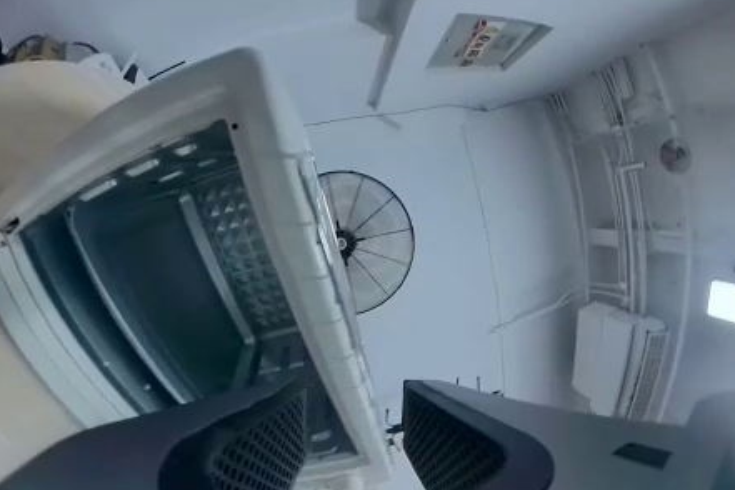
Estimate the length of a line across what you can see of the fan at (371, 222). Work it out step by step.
True size ~ 70.0 cm
Opposite edges: (357, 172), (392, 295)
Size in the image = sqrt((392 - 357)**2 + (295 - 172)**2) = 128 px
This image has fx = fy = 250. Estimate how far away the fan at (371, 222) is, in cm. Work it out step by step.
Distance from the camera = focal length * true size / size in the image = 250 * 70.0 / 128 = 136.7 cm
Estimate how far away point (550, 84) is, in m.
1.424
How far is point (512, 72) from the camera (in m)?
1.250
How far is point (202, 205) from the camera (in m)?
0.350
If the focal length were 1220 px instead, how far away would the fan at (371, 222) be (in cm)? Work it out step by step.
Distance from the camera = focal length * true size / size in the image = 1220 * 70.0 / 128 = 667.2 cm
